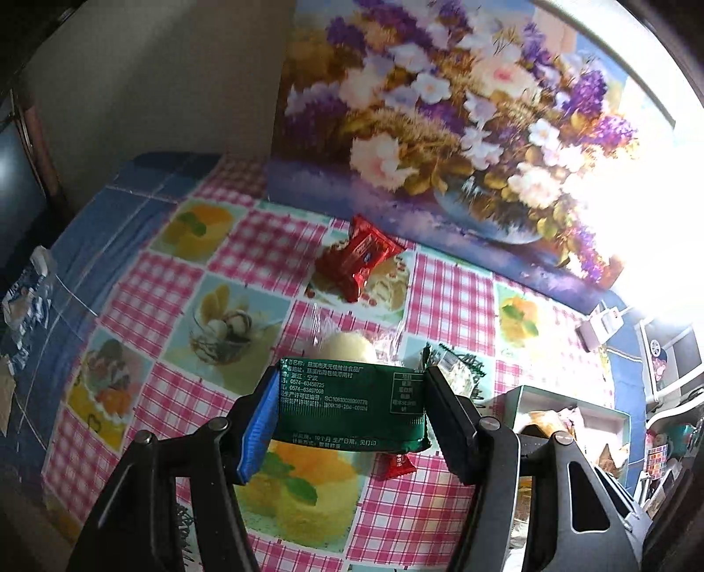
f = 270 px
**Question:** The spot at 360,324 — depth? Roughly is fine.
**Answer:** approx. 12 in

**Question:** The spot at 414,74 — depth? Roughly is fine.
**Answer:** approx. 9 in

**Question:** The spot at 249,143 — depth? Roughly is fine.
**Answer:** approx. 16 in

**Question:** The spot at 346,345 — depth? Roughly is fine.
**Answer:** approx. 9 in

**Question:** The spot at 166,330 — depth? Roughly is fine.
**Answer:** approx. 10 in

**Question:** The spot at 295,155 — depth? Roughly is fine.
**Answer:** approx. 13 in

